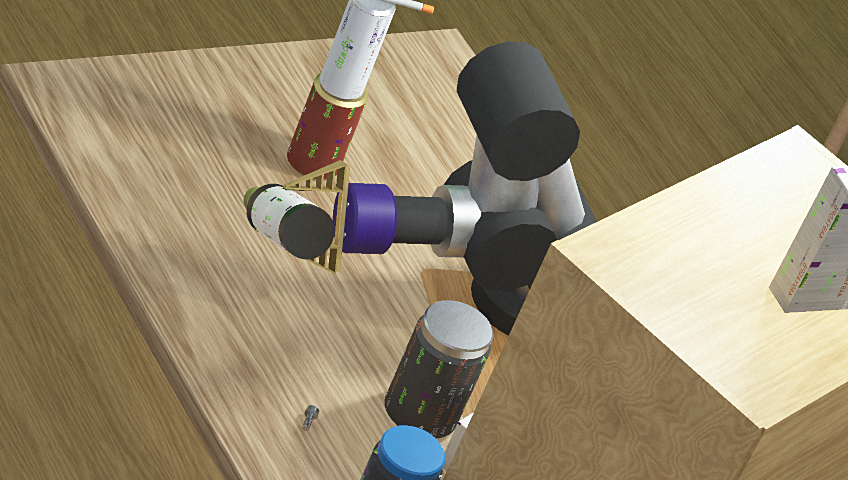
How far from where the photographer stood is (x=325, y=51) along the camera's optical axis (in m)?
3.861

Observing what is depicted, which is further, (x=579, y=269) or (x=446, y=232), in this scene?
(x=446, y=232)

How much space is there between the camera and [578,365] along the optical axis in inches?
117.70

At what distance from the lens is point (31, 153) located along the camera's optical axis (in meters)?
5.025

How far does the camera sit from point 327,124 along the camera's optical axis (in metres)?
3.607

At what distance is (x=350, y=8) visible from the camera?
3.522m

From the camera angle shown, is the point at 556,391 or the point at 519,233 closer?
the point at 556,391

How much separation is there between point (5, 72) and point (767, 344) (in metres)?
1.109

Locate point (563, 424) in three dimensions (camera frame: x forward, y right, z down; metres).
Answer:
(3.028, 0.136, 0.180)

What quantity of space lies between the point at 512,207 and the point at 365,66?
276 mm

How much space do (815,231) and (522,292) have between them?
666 millimetres

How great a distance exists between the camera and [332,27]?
554.0 centimetres

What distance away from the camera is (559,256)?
116.61 inches

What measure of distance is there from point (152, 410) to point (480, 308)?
47.68 inches

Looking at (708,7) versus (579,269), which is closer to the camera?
(579,269)

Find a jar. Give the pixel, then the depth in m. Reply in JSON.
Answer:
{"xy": [439, 368], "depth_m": 3.318}

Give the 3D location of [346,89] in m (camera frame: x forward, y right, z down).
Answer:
(3.577, -0.090, -0.174)

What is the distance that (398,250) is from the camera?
3.617 m
